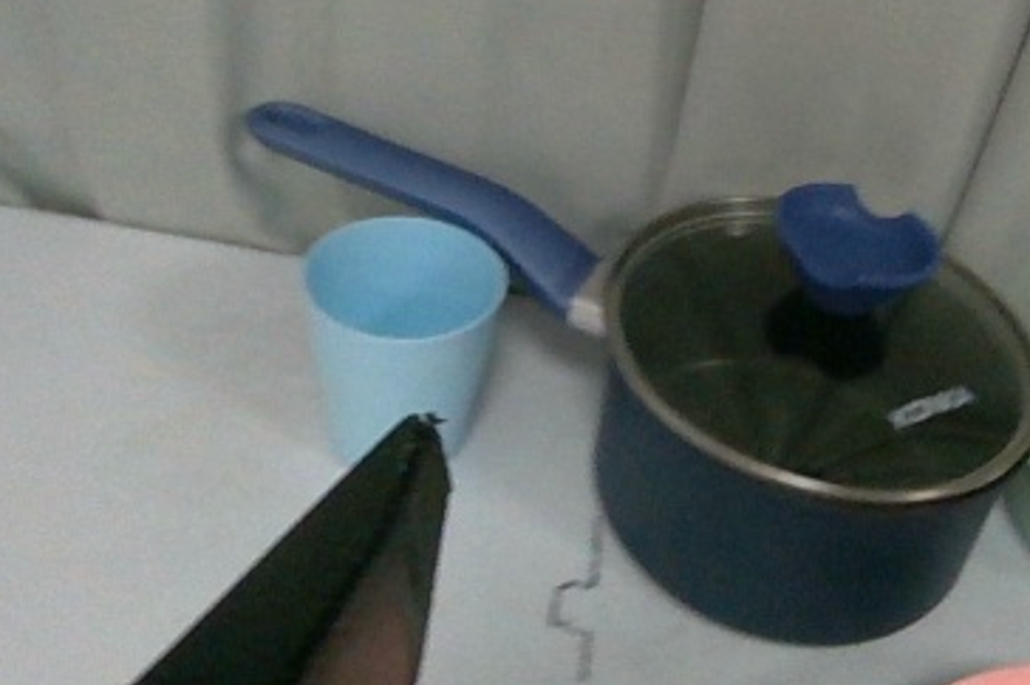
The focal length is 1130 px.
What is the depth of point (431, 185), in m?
0.459
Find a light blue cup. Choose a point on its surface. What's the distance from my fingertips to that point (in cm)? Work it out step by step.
Where the fingertips would meet: pixel (742, 427), depth ≈ 10.2 cm
Light blue cup: pixel (403, 287), depth ≈ 46.0 cm
Ahead = object depth − fingertip depth = 46.0 − 10.2 = 35.8 cm
Right of the fingertips ≈ -10.7 cm
Down from the fingertips ≈ 1.8 cm
Distance = √(ahead² + right² + down²) = √(35.8² + (-10.7)² + 1.8²) = 37.4 cm
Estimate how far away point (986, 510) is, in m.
0.396
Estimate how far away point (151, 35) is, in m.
0.461
